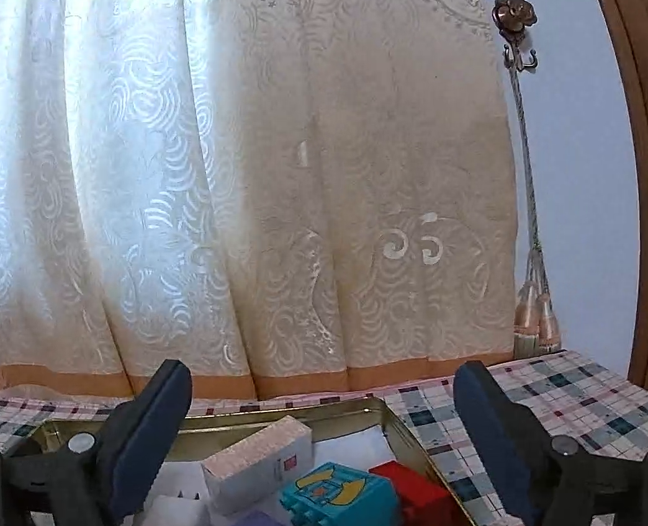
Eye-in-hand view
Of the pale pink carton at x=257, y=460 and point x=321, y=523, nearest the camera position is point x=321, y=523.
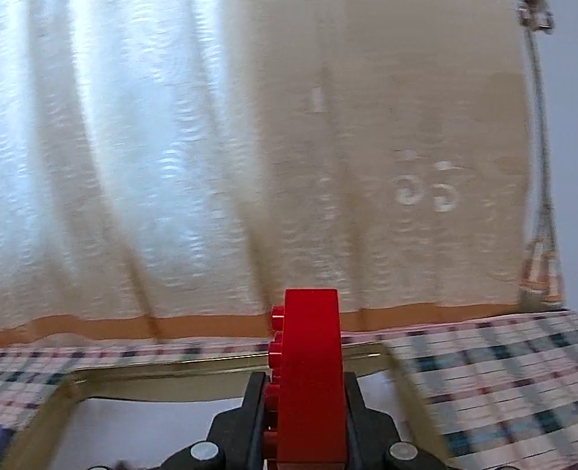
Of the red brick at x=310, y=384 and point x=407, y=90, nearest the camera position is the red brick at x=310, y=384.
